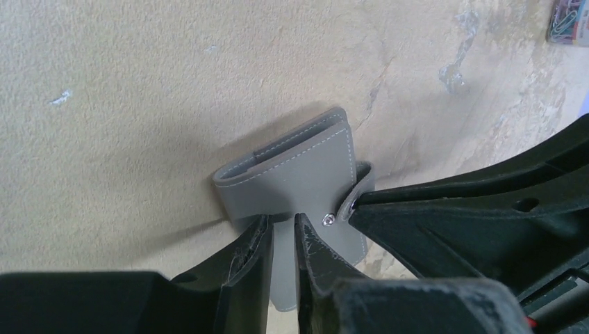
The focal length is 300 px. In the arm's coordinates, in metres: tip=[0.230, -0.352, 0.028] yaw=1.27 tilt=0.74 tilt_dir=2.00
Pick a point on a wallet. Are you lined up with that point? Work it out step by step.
Wallet: at (301, 175)
Going straight down, the gripper lands at: (280, 217)
Offset right in the picture ≈ 0.011 m
Offset up in the picture ≈ 0.021 m
Picture right, in the arm's axes = (cos(yaw), sin(yaw)) = (cos(1.27), sin(1.27)) = (0.296, 0.955)
Picture up, in the arm's axes = (-sin(yaw), cos(yaw)) = (-0.955, 0.296)
Move = offset right · picture right + offset up · picture up = 0.011 · (0.296, 0.955) + 0.021 · (-0.955, 0.296) = (-0.017, 0.017) m
New position = tip + move = (0.230, -0.352) + (-0.017, 0.017) = (0.213, -0.335) m
Distance to move = √((-0.017)² + 0.017²) = 0.024 m
Lined up (within 0.02 m)? 0.024 ≥ 0.02, so no
